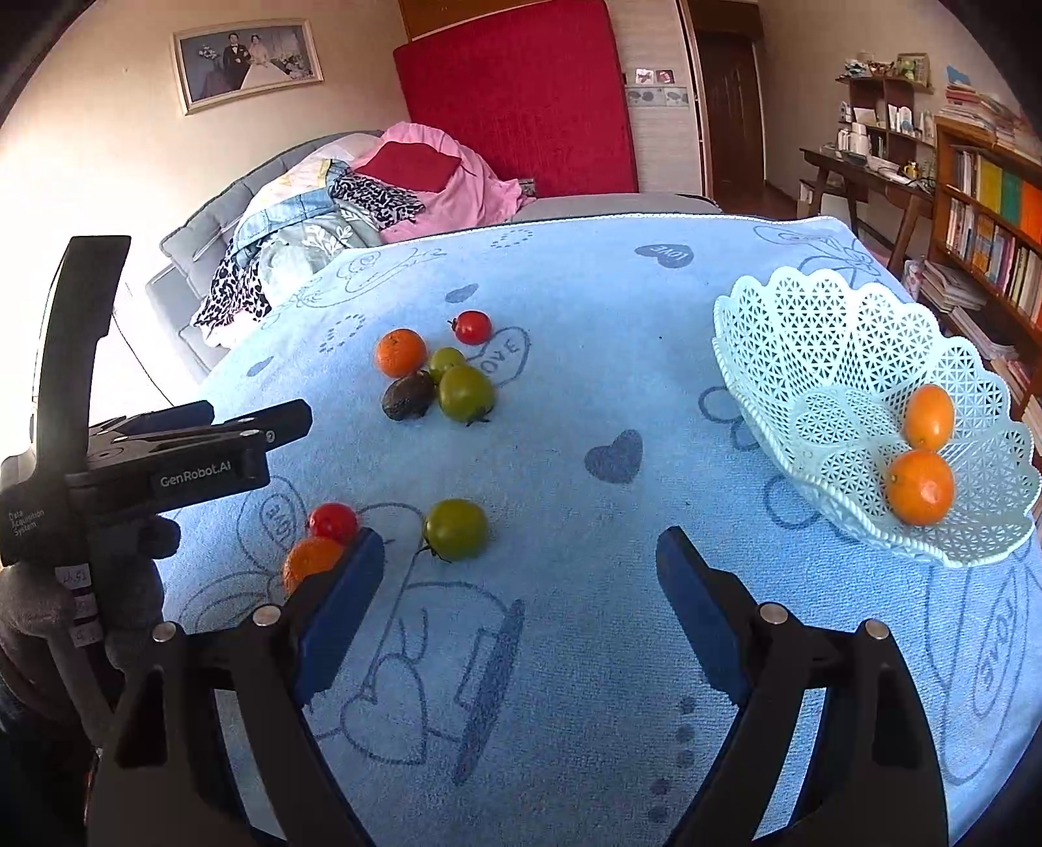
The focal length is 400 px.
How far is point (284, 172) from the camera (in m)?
1.501
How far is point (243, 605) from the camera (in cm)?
18.1
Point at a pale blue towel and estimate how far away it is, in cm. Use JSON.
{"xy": [586, 651], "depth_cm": 14.4}
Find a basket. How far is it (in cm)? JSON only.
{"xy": [807, 313], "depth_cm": 20.6}
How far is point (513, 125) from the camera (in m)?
2.442
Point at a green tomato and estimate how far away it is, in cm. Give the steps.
Position in the image: (455, 528)
Edges: (422, 530), (489, 530)
Size in pixels = 489 - 422 = 67 px
Physical size ≈ 3.1 cm
Distance from the camera = focal length × physical size / size in pixels = 400 × 3.1 / 67 = 18.5 cm
